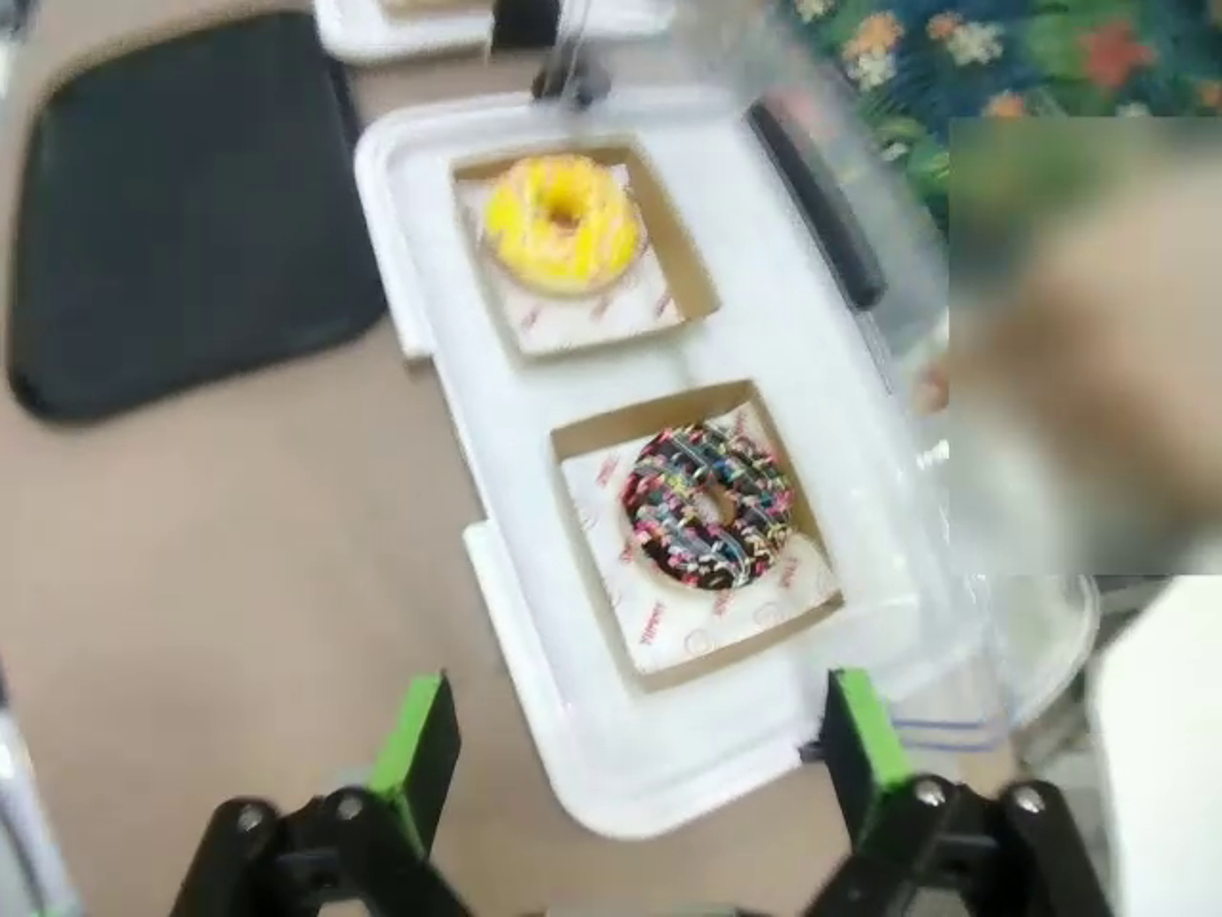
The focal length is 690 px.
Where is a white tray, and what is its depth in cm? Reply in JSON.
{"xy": [638, 763], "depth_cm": 34.3}
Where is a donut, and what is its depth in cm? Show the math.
Pixel: (707, 497)
Edges: (633, 470), (783, 545)
Span in pixels = √((783 − 633)² + (545 − 470)²) = 168 px
Real span ≈ 8.9 cm
Distance from the camera = focal length × real span ÷ span in pixels = 690 × 8.9 ÷ 168 = 36.6 cm
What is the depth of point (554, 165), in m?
0.403
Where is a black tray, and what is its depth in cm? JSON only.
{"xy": [193, 237], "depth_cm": 37.0}
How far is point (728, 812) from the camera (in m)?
0.352
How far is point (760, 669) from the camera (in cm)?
37.4
